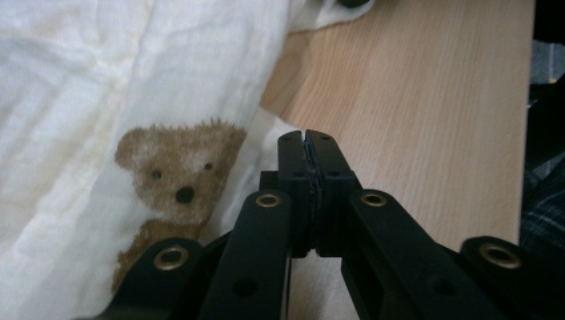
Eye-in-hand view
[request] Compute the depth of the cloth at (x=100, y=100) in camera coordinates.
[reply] 11.5cm.
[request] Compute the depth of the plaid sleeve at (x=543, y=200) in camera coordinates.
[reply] 18.4cm.
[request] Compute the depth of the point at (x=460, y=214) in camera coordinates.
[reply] 11.9cm.
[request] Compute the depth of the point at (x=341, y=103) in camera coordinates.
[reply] 13.0cm.
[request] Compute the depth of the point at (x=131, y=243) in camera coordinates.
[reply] 8.9cm.
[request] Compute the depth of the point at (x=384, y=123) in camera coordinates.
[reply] 13.0cm.
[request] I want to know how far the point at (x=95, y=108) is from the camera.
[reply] 11.4cm.
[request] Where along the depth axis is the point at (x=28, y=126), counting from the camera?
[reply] 10.8cm.
